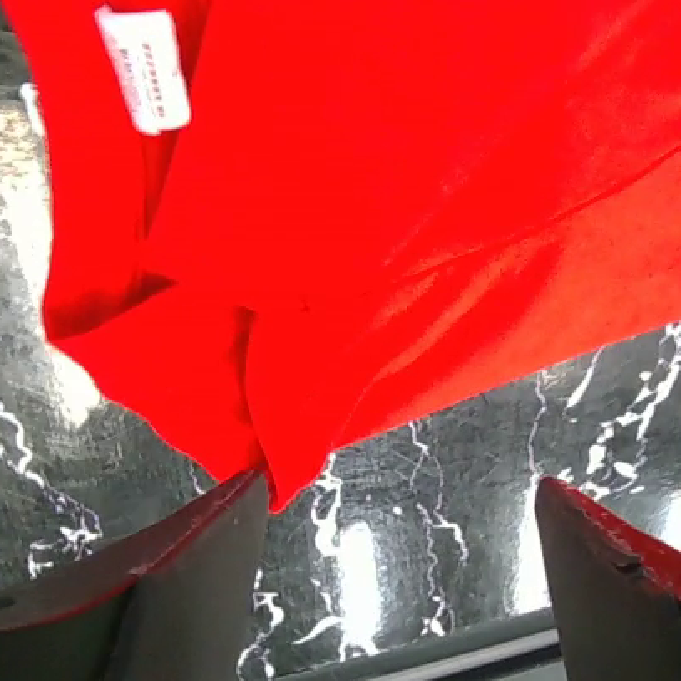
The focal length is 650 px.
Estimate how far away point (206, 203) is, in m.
0.19
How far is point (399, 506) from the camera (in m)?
0.27
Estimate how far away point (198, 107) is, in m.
0.18
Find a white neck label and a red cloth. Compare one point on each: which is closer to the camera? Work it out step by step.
White neck label: pixel (141, 39), depth: about 16.4 cm
Red cloth: pixel (415, 199), depth: about 19.5 cm
Comparison: 16.4 < 19.5
Closer to the camera: white neck label
